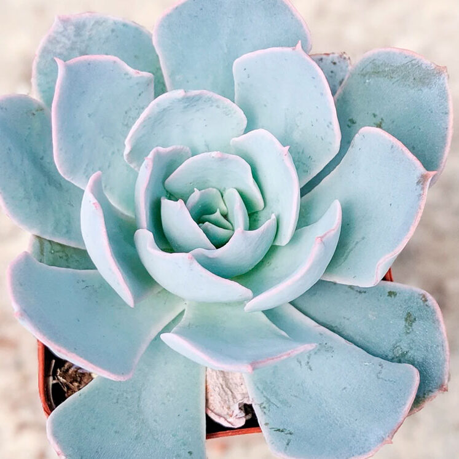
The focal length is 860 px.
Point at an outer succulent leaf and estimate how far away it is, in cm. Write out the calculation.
Location: (86, 316)
Edges: (8, 285), (150, 340)
Size in pixels = sqrt((150 - 8)**2 + (340 - 285)**2) = 152 px
Physical size ~ 3.1 cm
Depth = focal length * physical size / size in pixels = 860 * 3.1 / 152 = 17.5 cm
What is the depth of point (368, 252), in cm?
18.4
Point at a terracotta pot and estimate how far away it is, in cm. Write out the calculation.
Location: (59, 397)
Edges: (40, 384), (391, 279)
Size in pixels = sqrt((391 - 40)**2 + (384 - 279)**2) = 366 px
Physical size ~ 9.2 cm
Depth = focal length * physical size / size in pixels = 860 * 9.2 / 366 = 21.6 cm
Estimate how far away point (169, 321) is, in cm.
19.5
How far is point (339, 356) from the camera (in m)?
0.19
